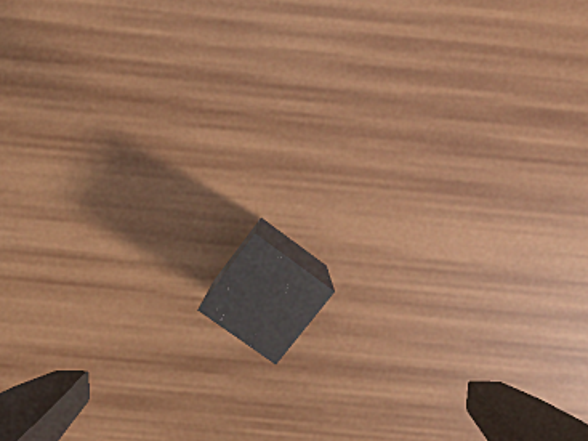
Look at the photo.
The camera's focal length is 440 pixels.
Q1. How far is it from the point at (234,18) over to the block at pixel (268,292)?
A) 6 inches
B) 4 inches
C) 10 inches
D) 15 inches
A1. B)

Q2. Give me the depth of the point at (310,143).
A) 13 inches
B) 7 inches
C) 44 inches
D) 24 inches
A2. B)

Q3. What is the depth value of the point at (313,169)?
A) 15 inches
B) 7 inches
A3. B)

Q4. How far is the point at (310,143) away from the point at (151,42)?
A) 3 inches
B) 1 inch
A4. A)

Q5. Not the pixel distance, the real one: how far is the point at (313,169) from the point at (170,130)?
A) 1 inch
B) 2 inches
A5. B)

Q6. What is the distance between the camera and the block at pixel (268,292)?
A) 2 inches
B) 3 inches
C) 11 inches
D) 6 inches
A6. D)

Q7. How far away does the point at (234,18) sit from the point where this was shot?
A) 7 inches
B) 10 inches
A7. A)

